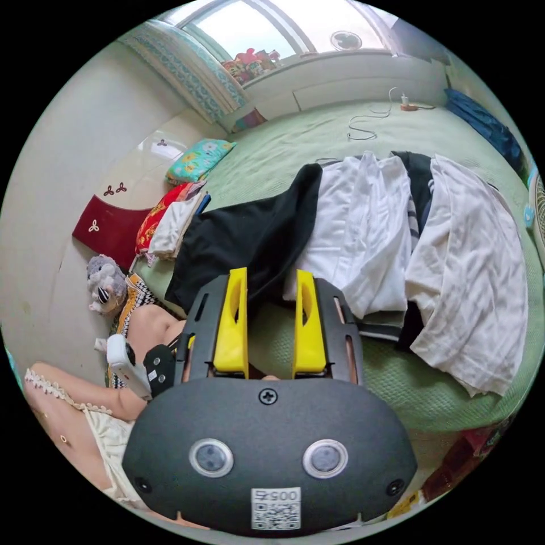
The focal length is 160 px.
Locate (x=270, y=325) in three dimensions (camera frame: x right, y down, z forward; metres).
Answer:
(-0.007, 0.085, 0.272)

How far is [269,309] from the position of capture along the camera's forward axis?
0.284 meters

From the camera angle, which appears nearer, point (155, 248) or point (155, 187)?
point (155, 248)

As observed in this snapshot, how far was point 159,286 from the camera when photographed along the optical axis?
59.9 centimetres

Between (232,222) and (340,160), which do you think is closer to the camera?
(340,160)

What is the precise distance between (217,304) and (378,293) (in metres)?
0.166

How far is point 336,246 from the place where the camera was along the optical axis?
0.729 feet

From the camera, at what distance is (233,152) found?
893 mm

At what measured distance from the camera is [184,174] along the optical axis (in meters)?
0.826

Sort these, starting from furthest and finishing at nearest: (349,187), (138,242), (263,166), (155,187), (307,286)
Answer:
1. (155,187)
2. (138,242)
3. (263,166)
4. (349,187)
5. (307,286)

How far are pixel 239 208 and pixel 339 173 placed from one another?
318 mm

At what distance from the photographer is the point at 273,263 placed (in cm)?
26.4

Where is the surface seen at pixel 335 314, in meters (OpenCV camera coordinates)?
(0.033, 0.020, 0.080)

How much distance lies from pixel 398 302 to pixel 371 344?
0.076m

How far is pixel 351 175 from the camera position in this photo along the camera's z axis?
227mm

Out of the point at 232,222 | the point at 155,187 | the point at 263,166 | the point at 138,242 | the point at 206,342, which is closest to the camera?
the point at 206,342

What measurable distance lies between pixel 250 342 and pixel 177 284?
37.8cm

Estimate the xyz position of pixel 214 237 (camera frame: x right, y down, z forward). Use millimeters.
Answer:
(-190, -124, 474)

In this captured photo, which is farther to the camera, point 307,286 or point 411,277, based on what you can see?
point 411,277

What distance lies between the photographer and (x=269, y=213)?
1.289 feet

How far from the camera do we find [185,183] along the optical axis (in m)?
0.836

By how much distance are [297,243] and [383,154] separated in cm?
38.4

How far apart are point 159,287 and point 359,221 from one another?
2.468 feet
